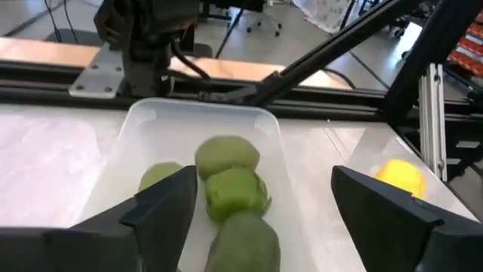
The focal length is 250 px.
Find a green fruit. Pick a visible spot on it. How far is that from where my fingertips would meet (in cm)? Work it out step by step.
Where the fingertips would meet: pixel (266, 181), depth ≈ 11.0 cm
Green fruit: pixel (227, 152), depth ≈ 22.5 cm
Ahead = object depth − fingertip depth = 22.5 − 11.0 = 11.5 cm
Right of the fingertips ≈ -2.5 cm
Down from the fingertips ≈ -0.7 cm
Straight-line distance = √(ahead² + right² + down²) = √(11.5² + (-2.5)² + (-0.7)²) = 11.8 cm
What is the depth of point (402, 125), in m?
0.385
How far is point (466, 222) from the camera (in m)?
0.059
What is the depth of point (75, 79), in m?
0.339
